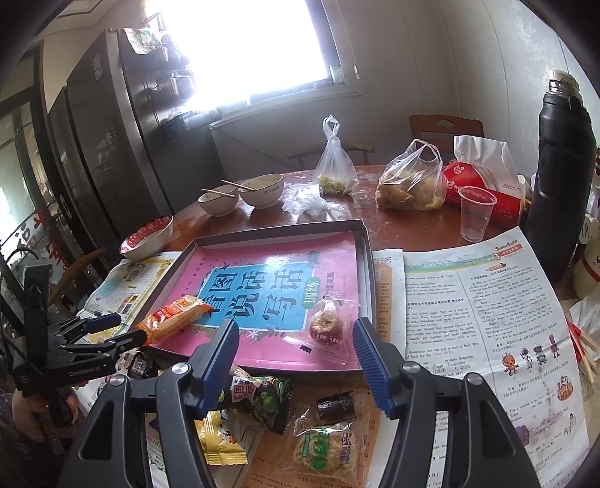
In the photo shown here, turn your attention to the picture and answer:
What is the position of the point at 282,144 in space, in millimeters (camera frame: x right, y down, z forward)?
(-92, -701, 1237)

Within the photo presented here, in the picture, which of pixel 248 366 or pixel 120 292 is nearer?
pixel 248 366

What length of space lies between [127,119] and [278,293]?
1.00 m

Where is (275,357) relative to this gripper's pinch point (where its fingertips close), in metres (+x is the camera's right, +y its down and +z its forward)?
(-0.023, 0.057, 0.085)

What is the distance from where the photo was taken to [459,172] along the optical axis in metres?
0.34

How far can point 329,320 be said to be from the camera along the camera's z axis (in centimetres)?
19.7

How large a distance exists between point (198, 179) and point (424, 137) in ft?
3.96

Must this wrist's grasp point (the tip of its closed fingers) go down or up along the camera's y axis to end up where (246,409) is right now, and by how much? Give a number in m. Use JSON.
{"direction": "down", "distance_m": 0.082}

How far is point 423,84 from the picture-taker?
0.83 metres

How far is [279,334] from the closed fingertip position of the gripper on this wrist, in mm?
116

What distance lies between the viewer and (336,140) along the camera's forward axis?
455 mm

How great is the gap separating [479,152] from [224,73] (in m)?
1.46

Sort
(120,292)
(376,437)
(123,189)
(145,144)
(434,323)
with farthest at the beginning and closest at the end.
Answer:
(123,189), (145,144), (120,292), (434,323), (376,437)

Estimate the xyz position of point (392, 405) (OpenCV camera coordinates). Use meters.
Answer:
(0.032, 0.049, 0.063)

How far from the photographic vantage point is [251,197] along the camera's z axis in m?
0.50

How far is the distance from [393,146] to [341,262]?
1.15 m

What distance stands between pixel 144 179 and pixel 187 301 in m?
0.82

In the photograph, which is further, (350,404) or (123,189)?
(123,189)

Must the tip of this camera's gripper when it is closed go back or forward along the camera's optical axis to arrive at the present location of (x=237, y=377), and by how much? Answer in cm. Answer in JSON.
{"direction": "forward", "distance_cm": 2.6}

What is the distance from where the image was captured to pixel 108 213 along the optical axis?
0.95m

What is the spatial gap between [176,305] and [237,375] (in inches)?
6.42

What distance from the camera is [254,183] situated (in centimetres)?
57.1

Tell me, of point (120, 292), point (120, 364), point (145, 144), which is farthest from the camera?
point (145, 144)

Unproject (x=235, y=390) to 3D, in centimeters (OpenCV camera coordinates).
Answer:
(-4.6, 9.5, 14.7)

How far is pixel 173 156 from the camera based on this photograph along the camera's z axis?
3.022ft

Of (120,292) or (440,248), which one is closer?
(440,248)

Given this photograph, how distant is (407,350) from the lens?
0.20m
